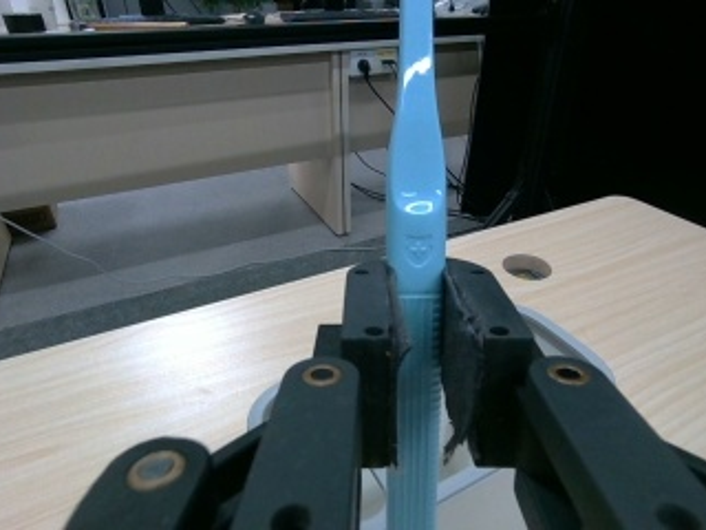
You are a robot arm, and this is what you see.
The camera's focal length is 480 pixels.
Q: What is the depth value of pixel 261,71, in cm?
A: 150.4
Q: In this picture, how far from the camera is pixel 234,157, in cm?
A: 160.9
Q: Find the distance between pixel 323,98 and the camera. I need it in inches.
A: 65.0
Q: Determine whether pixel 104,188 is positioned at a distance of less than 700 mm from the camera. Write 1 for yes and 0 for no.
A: 0
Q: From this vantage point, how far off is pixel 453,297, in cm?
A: 8.8
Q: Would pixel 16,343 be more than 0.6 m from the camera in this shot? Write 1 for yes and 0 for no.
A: 1
